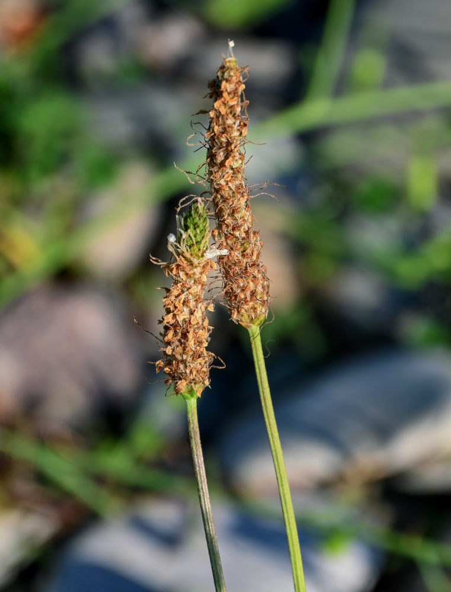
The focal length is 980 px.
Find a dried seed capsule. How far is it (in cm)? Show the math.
Position in the image: (233, 199)
Endpoints: (224, 60), (248, 325)
Apparent span = sqrt((248 - 224)^2 + (325 - 60)^2) = 266 px
Actual span: about 3.6 cm
Distance = focal length * actual span / apparent span = 980 * 3.6 / 266 = 13.3 cm
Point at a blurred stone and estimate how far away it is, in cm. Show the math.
Position in the image: (123, 228)
Endpoints: (105, 279), (140, 163)
Apparent span = sqrt((140 - 105)^2 + (279 - 163)^2) = 121 px
Actual span: about 4.2 cm
Distance = focal length * actual span / apparent span = 980 * 4.2 / 121 = 34.0 cm
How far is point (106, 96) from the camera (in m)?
0.386
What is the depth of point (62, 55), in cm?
41.9
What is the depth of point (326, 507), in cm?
26.0
